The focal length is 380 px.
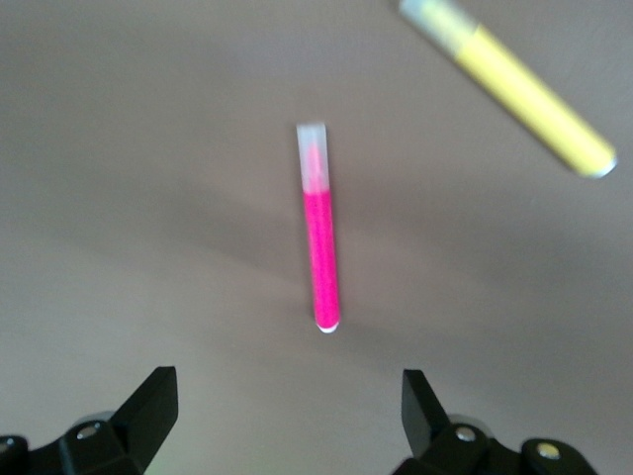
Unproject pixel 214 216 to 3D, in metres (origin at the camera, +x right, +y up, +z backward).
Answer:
(-0.065, 0.014, -0.239)

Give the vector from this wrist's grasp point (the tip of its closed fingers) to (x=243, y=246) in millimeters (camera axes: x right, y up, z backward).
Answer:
(-37, 55, -82)

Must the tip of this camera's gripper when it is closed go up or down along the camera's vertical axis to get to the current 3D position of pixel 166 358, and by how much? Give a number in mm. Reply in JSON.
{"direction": "down", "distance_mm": 34}

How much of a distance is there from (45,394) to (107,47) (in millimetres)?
302

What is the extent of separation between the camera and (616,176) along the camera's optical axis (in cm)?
20.0

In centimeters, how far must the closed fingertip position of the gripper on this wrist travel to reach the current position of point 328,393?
14.1

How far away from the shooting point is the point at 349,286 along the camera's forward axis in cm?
24.9

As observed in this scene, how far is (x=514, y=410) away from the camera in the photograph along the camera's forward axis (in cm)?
27.6

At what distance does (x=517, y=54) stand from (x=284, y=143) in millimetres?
124

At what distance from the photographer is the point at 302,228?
235mm

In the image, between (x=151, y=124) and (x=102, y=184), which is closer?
(x=151, y=124)

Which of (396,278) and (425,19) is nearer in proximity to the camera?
(425,19)

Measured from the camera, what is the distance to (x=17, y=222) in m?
0.259

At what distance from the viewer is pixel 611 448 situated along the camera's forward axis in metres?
0.280

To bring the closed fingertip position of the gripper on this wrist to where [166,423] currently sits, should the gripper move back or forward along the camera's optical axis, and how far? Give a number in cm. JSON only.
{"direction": "back", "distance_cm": 2.4}

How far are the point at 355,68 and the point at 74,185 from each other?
0.617 feet

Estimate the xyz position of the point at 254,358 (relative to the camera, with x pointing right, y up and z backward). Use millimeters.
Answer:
(-48, -89, -285)

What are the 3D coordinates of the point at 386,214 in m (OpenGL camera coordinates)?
(0.039, 0.015, -0.225)

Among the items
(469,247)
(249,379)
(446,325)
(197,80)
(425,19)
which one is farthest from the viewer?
(249,379)

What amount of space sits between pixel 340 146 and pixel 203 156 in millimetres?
80

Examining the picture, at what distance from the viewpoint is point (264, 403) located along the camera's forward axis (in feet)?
0.998

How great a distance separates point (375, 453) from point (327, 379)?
8.8 centimetres

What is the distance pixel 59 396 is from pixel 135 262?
0.175 m

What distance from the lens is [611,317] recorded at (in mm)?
235

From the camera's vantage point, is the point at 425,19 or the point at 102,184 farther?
the point at 102,184

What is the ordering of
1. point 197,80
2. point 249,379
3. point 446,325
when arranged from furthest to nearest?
point 249,379, point 446,325, point 197,80

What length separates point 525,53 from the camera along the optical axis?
0.594 feet
